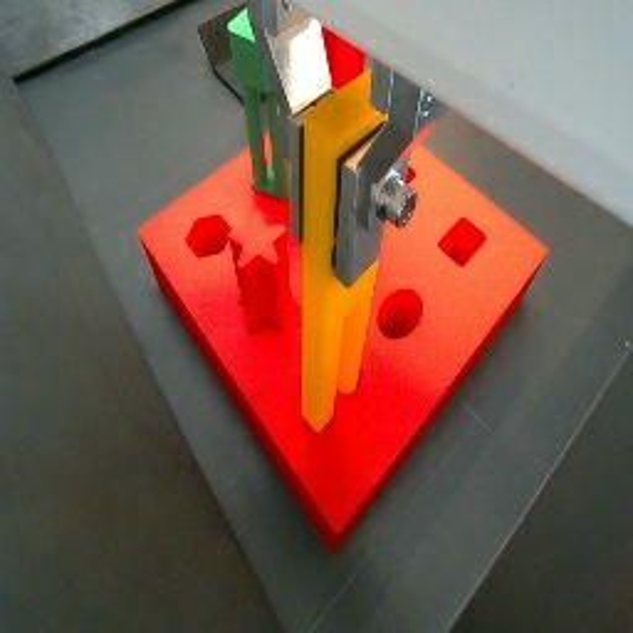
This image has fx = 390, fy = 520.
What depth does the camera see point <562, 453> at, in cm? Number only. 27.6
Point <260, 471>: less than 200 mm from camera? no
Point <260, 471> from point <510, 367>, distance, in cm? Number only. 20.3
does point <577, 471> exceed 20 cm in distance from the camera yes
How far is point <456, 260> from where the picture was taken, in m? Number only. 0.334
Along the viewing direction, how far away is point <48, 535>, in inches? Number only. 7.0
